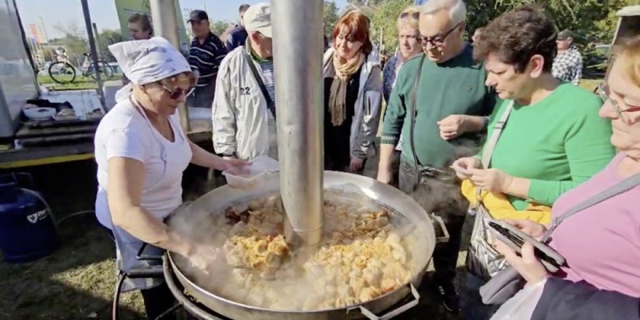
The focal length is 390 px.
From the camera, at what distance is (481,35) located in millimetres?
1928

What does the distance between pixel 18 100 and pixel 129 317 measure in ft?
12.0

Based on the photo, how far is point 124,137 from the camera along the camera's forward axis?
5.57ft

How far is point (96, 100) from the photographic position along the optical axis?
5.83 meters

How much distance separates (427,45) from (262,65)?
1.36m

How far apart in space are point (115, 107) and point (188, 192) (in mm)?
2717

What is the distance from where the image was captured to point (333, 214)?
211cm

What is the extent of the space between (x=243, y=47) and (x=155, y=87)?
148cm

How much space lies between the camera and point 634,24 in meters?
6.09

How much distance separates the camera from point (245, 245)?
5.78 feet

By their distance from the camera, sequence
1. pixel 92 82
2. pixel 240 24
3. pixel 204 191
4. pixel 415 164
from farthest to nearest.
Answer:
pixel 240 24, pixel 92 82, pixel 204 191, pixel 415 164

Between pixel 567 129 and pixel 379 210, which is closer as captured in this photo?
pixel 567 129

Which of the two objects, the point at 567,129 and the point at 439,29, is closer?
the point at 567,129

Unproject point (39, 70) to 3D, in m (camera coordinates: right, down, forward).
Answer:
(-4.73, -1.51, 6.53)

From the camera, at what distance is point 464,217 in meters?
2.87

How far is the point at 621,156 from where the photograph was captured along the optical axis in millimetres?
1381

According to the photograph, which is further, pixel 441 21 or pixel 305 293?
pixel 441 21

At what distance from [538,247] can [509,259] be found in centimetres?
16

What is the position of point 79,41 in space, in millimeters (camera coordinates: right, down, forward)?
(-3548, -1742, 5699)

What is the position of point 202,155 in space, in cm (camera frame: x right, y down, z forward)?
(-73, -3, 241)

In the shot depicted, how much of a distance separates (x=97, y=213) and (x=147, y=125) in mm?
871

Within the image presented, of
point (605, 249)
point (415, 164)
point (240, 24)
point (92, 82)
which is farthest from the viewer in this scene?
point (240, 24)

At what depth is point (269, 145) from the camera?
3.28m
